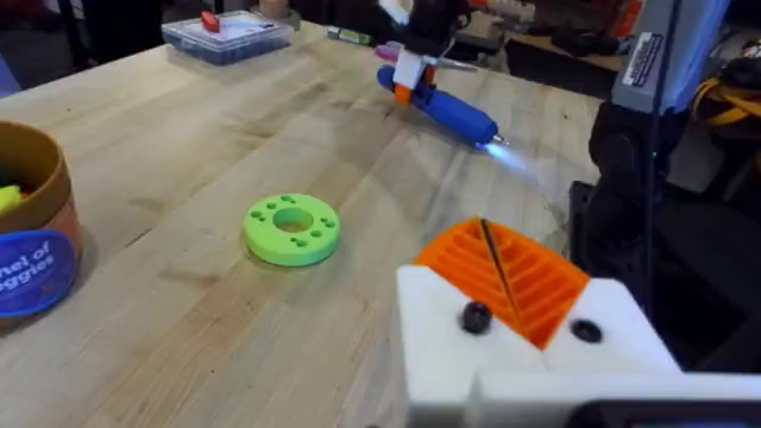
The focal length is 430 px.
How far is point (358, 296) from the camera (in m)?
0.369
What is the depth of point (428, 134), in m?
0.633
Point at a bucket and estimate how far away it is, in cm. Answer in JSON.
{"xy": [41, 237], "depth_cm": 27.8}
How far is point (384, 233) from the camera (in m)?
0.441
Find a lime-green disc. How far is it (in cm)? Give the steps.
Pixel: (291, 224)
Edge pixels: (244, 230), (339, 230)
Span in pixels = 339 - 244 = 95 px
True span ≈ 8.5 cm
Depth = focal length * true span / span in pixels = 430 * 8.5 / 95 = 38.5 cm
